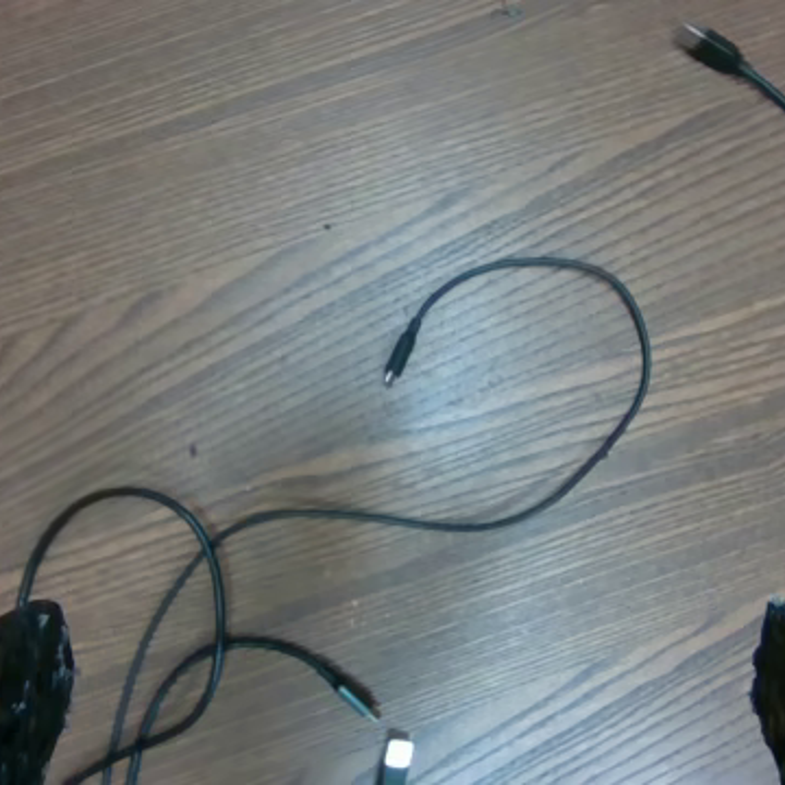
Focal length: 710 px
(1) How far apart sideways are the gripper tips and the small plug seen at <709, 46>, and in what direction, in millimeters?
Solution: right by 172
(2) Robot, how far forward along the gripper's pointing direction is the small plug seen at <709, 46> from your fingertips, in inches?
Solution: 15.9
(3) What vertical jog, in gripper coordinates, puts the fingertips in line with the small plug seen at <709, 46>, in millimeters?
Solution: up by 73
